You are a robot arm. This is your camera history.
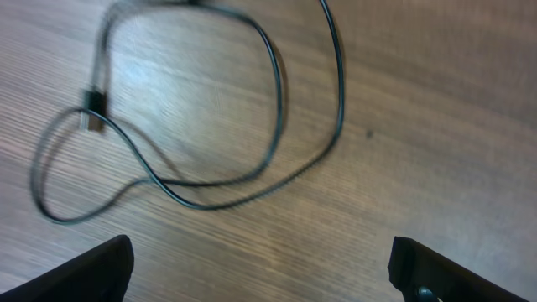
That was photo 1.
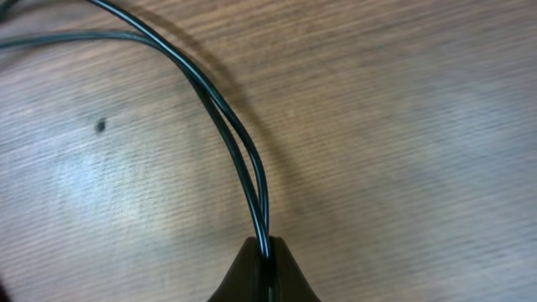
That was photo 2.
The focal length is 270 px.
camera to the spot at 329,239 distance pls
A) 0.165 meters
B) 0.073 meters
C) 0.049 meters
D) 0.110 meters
D)
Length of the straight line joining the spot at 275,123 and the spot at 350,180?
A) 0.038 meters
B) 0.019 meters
A)
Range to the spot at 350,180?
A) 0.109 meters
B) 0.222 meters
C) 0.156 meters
A)
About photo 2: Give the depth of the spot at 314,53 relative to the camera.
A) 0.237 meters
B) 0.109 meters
B)
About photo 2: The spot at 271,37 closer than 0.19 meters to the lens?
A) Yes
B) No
A)
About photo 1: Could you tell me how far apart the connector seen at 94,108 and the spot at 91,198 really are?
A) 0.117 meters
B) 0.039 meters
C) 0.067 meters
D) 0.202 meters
C)
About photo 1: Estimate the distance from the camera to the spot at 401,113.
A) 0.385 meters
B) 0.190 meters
B)
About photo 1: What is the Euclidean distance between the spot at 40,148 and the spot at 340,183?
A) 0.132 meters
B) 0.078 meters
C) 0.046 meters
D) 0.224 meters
D)
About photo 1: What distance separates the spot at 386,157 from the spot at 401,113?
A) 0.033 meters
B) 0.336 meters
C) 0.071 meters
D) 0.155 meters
A)
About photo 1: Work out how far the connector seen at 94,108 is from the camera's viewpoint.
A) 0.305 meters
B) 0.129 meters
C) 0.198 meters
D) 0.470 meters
C)
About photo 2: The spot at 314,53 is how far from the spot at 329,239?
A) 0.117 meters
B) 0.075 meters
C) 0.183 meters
B)
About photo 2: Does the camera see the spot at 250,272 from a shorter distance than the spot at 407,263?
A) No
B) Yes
B)
